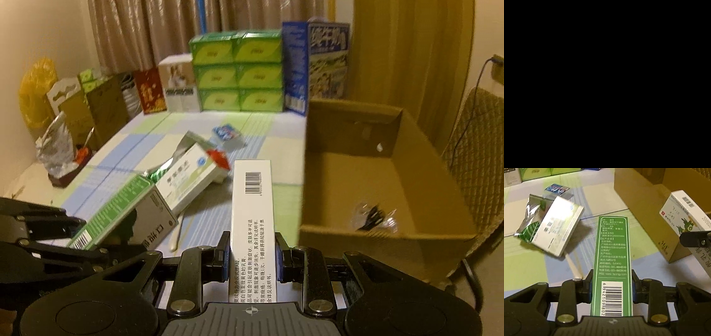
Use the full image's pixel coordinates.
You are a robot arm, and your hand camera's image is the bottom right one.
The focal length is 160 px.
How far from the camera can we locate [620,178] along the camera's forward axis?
436 mm

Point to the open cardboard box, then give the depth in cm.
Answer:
[644, 201], 34.8 cm

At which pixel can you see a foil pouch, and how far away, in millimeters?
(530, 217), 359 millimeters

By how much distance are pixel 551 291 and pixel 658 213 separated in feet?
0.91

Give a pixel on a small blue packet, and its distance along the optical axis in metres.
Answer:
[557, 189], 0.457 metres

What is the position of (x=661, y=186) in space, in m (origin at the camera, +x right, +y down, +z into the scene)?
(0.207, -0.248, 0.549)

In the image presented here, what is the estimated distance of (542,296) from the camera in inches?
3.24

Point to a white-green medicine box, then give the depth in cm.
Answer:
(560,228), 32.1 cm

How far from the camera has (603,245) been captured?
5.12 inches

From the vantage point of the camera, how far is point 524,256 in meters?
0.33

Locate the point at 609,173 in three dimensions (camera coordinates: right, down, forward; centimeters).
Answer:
(0.7, -32.0, 60.1)

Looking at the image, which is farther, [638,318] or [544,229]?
[544,229]

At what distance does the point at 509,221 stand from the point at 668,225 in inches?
16.56

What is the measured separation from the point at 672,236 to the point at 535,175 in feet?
1.86

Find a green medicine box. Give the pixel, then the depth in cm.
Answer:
(613, 256), 12.4 cm

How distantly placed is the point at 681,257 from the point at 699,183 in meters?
0.24

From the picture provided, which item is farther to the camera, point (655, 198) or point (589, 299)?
point (655, 198)

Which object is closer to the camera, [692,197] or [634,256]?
[634,256]

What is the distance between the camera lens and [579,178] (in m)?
0.56

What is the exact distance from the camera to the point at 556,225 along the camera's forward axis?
0.32 meters

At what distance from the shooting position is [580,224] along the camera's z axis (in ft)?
1.32

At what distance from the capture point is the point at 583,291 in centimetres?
10.3
